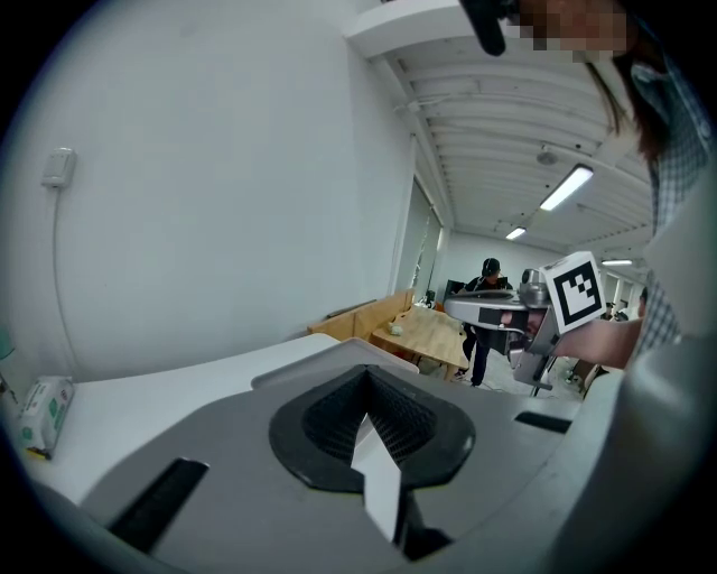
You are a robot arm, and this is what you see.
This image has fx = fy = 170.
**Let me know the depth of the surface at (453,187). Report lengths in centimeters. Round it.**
approximately 267 cm

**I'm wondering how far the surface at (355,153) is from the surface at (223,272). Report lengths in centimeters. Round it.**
approximately 90 cm

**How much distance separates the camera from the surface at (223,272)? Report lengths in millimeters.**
approximately 459 mm

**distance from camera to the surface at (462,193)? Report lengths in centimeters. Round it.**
approximately 276 cm

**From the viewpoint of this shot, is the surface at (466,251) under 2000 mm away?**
no

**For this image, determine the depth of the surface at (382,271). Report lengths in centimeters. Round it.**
approximately 148 cm

